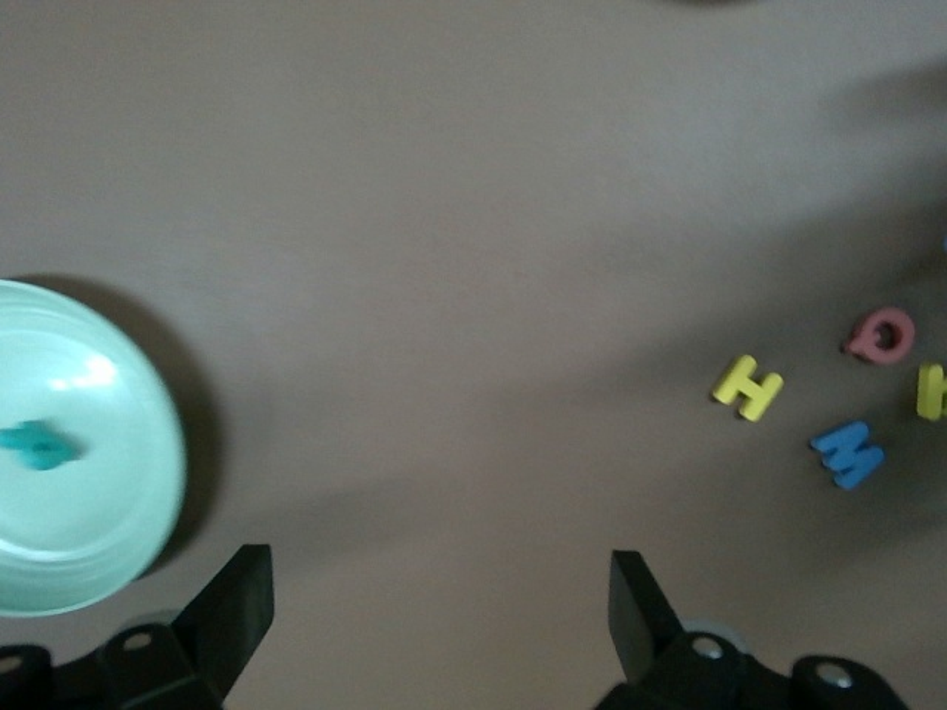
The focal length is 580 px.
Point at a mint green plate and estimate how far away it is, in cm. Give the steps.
Position in the image: (86, 514)
Endpoints: (92, 311), (92, 602)
Span in the image = 602 - 311 = 291 px
Physical span: about 17.4 cm
Depth = focal length * physical span / span in the image = 580 * 17.4 / 291 = 34.7 cm
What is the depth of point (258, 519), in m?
0.357
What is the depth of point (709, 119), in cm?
32.8
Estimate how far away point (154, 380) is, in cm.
31.7
